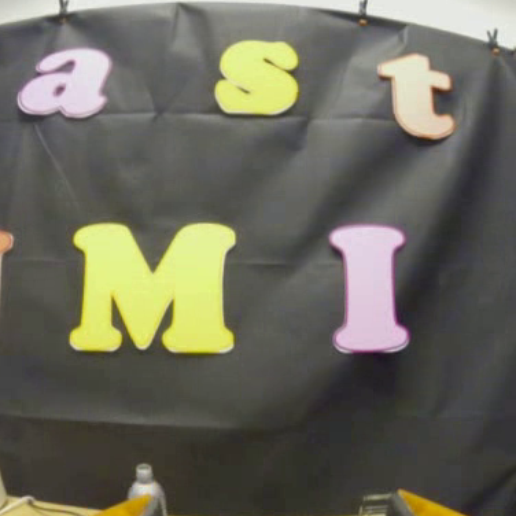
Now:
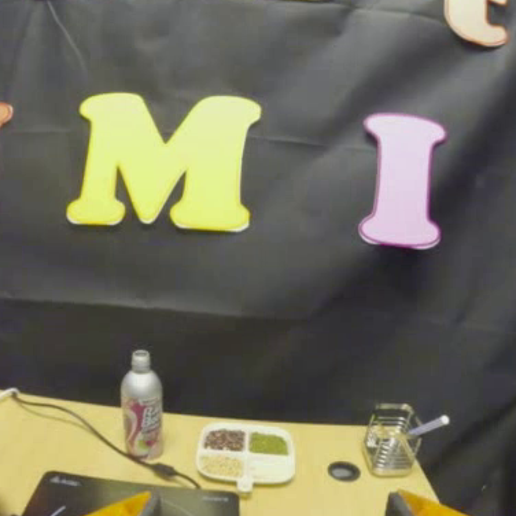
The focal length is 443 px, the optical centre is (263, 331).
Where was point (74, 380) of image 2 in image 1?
[85, 490]
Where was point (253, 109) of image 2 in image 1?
[228, 234]
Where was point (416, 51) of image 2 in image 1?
[372, 155]
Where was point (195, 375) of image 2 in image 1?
[195, 483]
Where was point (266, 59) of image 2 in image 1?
[236, 182]
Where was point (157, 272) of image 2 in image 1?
[154, 392]
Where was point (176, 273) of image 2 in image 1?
[172, 393]
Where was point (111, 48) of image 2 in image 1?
[97, 176]
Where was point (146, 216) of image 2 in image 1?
[141, 342]
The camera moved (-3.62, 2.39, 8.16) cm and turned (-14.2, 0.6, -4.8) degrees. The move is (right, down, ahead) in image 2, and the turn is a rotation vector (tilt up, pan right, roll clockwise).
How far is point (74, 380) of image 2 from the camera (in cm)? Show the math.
Match in image 1: (85, 490)
Lens distortion: too large to triangulate
Depth by eye ≈ 89.4 cm
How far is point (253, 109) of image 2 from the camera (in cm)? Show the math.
Match in image 1: (228, 234)
Lens distortion: too large to triangulate
Depth by eye ≈ 72.0 cm
